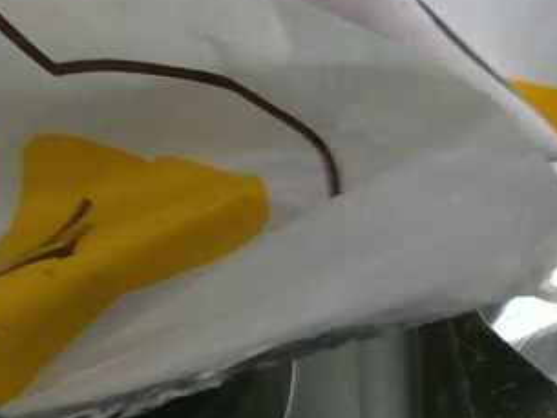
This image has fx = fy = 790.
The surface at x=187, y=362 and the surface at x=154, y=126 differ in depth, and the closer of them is the surface at x=187, y=362.
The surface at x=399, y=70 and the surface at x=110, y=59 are 5.2 cm apart.
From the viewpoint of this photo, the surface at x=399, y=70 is 14.1 cm away.
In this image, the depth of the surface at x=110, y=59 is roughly 14.8 cm.
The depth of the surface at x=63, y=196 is 15.1 cm.
